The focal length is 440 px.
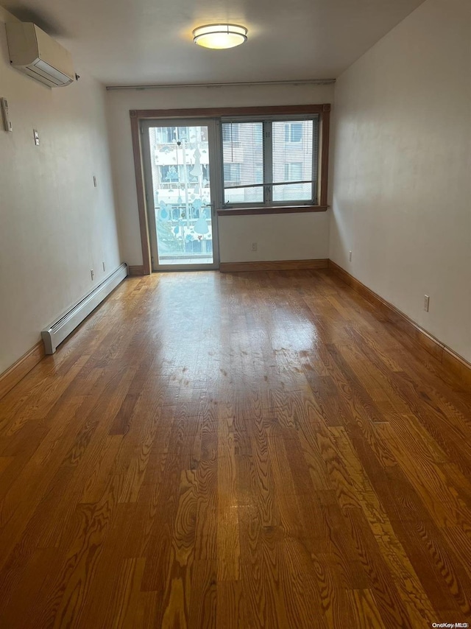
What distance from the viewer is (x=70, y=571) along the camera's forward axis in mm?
1434

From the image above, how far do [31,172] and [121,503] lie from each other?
2.52 meters

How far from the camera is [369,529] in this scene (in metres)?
1.56

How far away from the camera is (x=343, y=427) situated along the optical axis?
2.22m

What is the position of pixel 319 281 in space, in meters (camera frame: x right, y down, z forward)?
(1.03, -0.40, 5.42)

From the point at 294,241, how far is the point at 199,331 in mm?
2877

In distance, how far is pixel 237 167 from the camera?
593 centimetres

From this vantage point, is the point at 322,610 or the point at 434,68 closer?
the point at 322,610

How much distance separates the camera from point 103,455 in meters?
2.05

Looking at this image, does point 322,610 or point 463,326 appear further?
point 463,326

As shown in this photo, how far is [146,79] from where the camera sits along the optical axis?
5.15m

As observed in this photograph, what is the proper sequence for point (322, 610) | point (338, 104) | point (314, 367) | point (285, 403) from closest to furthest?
point (322, 610) < point (285, 403) < point (314, 367) < point (338, 104)

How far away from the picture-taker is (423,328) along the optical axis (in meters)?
3.25

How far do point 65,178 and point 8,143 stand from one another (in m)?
1.08

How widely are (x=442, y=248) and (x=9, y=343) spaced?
9.45ft

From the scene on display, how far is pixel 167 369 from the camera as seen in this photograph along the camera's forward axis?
300cm

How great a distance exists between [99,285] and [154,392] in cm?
250

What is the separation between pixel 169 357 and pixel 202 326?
0.73 meters

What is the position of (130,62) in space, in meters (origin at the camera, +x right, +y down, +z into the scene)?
(-1.04, -2.51, 4.37)

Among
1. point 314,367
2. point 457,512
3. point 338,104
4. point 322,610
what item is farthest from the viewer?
point 338,104

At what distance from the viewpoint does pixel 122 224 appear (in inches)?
235

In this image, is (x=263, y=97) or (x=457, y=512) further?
(x=263, y=97)

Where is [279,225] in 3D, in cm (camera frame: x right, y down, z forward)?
(60, -123, 605)
